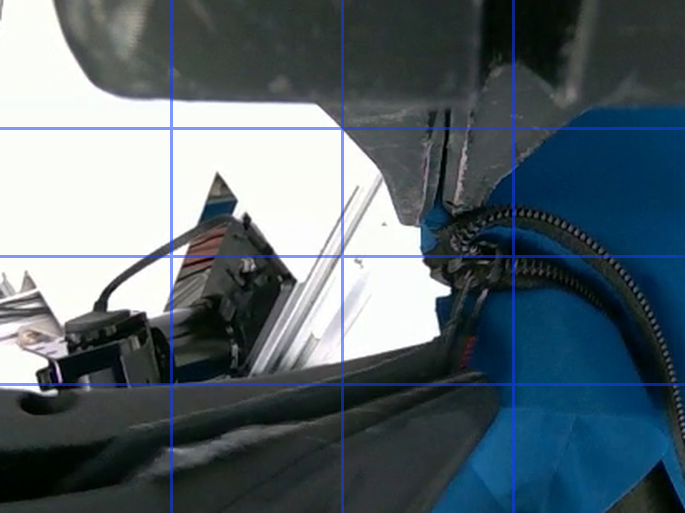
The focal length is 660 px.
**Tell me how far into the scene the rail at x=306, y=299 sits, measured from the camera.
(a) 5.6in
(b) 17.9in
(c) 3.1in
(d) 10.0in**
(b)

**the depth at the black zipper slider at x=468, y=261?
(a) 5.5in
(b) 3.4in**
(a)

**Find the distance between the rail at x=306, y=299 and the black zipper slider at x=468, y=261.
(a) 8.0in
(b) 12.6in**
(b)

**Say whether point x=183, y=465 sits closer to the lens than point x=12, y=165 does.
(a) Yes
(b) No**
(a)

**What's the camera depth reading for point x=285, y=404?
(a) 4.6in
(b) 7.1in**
(a)

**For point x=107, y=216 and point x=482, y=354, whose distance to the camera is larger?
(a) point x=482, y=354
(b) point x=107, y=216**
(b)

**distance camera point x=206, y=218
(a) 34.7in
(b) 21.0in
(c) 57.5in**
(b)

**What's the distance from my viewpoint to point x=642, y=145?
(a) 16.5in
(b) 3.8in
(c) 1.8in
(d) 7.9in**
(d)

